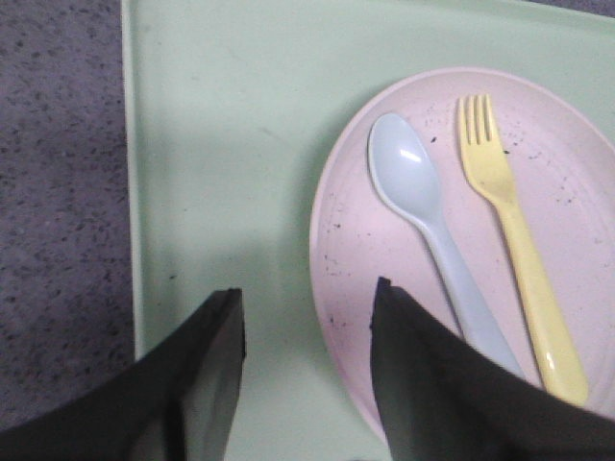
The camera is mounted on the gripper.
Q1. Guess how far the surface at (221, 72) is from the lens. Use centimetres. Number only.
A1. 21.4

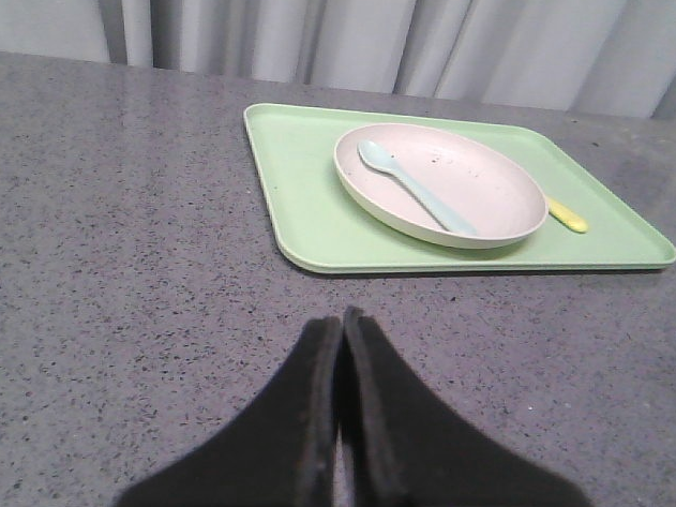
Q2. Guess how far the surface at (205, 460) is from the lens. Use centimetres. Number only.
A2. 6.7

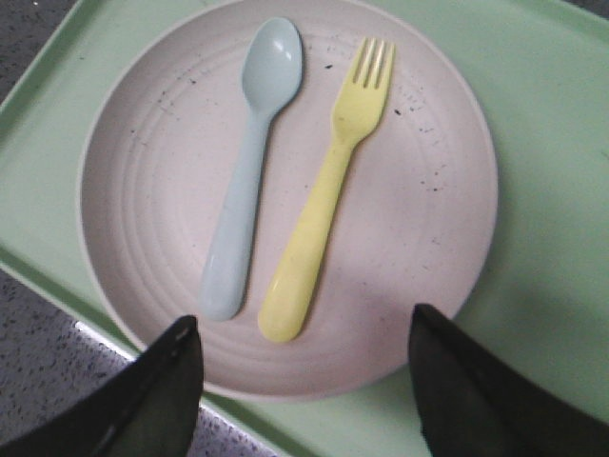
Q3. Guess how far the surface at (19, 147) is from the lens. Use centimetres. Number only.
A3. 26.4

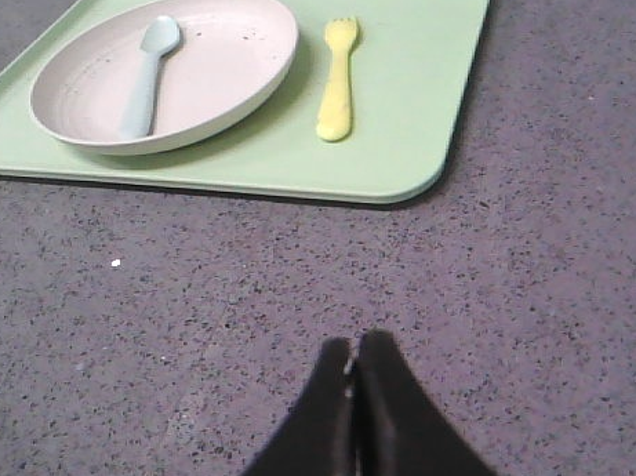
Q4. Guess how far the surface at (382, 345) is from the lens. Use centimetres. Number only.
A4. 11.0

